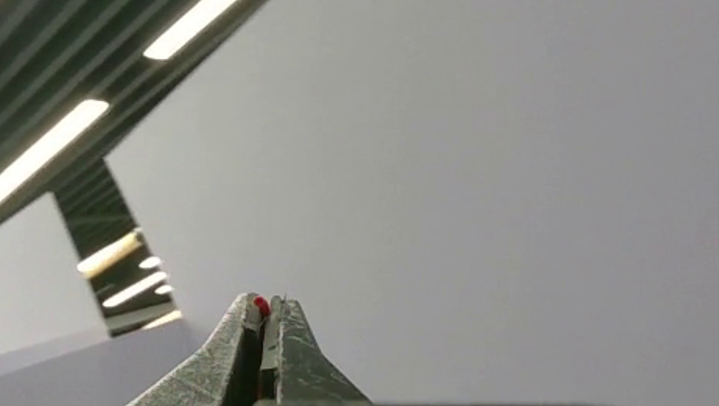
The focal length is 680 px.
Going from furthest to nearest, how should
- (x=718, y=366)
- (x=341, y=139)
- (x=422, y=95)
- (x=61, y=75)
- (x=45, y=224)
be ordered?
(x=61, y=75)
(x=45, y=224)
(x=341, y=139)
(x=422, y=95)
(x=718, y=366)

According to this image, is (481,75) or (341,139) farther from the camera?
(341,139)

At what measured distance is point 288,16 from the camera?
860 mm

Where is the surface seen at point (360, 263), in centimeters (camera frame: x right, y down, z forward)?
(-0.1, 7.7, 85.3)

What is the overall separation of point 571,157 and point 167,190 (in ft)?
2.018

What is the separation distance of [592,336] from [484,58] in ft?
1.009

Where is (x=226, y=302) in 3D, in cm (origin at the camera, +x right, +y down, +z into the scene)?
(-20.2, 15.0, 99.8)

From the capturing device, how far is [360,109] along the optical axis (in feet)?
2.695

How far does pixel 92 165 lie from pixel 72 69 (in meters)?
0.953

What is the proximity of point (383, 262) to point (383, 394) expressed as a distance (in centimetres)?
17.4

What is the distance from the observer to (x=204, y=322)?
1.032m

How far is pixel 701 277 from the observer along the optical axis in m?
0.646

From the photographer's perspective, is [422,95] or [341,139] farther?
[341,139]

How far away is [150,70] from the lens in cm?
270.9

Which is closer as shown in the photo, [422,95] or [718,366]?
[718,366]

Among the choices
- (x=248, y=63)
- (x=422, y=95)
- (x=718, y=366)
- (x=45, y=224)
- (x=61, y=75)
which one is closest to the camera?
(x=718, y=366)

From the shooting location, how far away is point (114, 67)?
2.587 m

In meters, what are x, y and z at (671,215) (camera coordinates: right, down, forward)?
(0.286, 0.012, 0.651)

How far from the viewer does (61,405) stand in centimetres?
90.3

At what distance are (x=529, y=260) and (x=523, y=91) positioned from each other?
0.579 feet

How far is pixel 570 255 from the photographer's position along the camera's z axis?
0.707 m

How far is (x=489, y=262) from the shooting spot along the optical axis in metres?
0.757

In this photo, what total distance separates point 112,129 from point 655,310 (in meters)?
2.851
